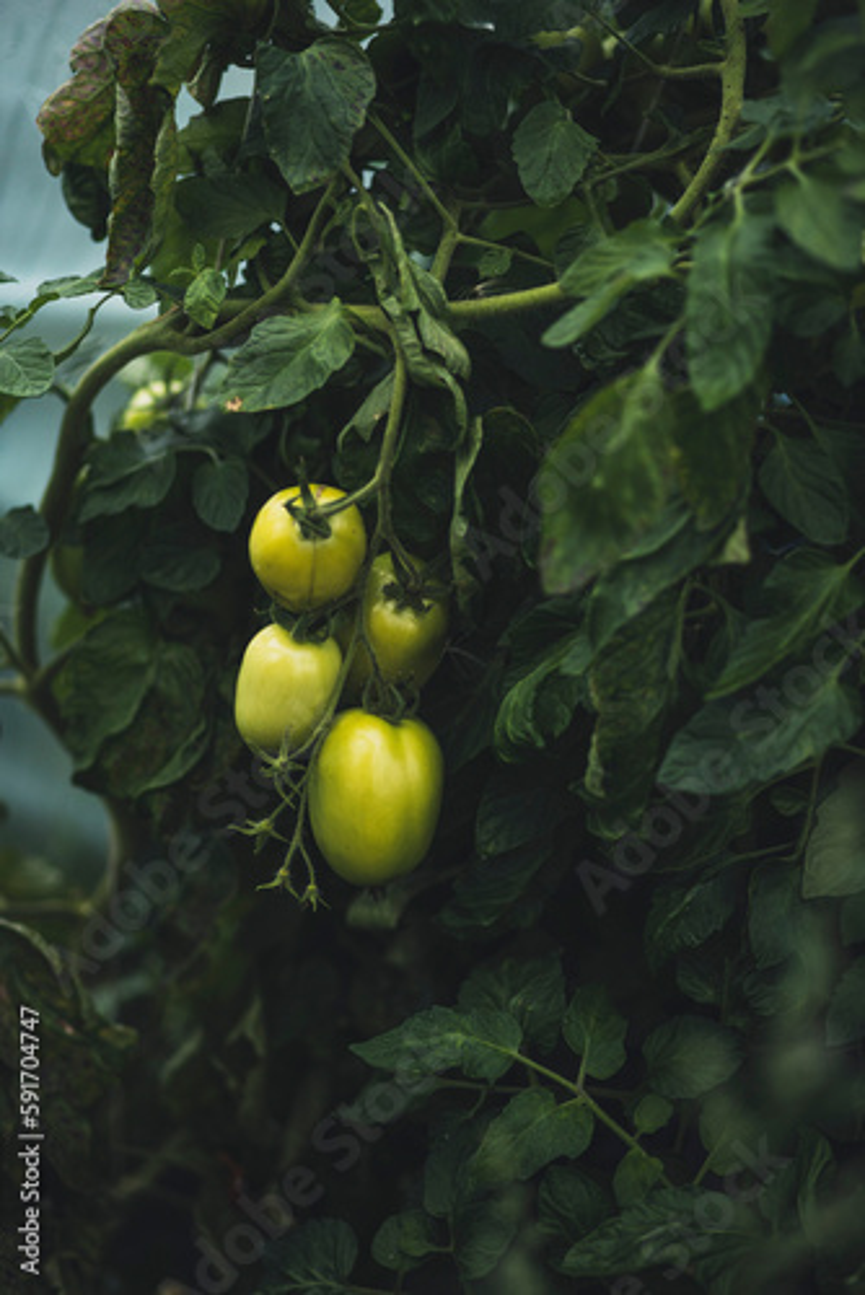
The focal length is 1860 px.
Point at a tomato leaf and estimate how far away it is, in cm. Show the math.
Pixel: (604, 480)
Endpoints: (558, 591), (648, 371)
Apparent size = √((648 - 558)² + (591 - 371)²) = 238 px
Physical size ≈ 8.3 cm
Depth = focal length × physical size / apparent size = 1860 × 8.3 / 238 = 64.9 cm
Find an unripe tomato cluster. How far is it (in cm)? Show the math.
Pixel: (309, 677)
Endpoints: (299, 490), (387, 879)
Apparent size = √((387 - 299)² + (879 - 490)²) = 399 px
Physical size ≈ 17.2 cm
Depth = focal length × physical size / apparent size = 1860 × 17.2 / 399 = 80.2 cm
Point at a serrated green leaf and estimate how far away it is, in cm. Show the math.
Pixel: (630, 710)
Endpoints: (612, 830), (661, 594)
Apparent size = √((661 - 612)² + (830 - 594)²) = 241 px
Physical size ≈ 9.3 cm
Depth = focal length × physical size / apparent size = 1860 × 9.3 / 241 = 71.8 cm
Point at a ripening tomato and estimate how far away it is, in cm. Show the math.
Pixel: (376, 796)
Endpoints: (366, 884), (381, 718)
Apparent size = √((381 - 366)² + (884 - 718)²) = 167 px
Physical size ≈ 7.2 cm
Depth = focal length × physical size / apparent size = 1860 × 7.2 / 167 = 80.2 cm
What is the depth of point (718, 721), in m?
0.725
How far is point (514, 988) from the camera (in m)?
0.876
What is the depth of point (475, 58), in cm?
83.3
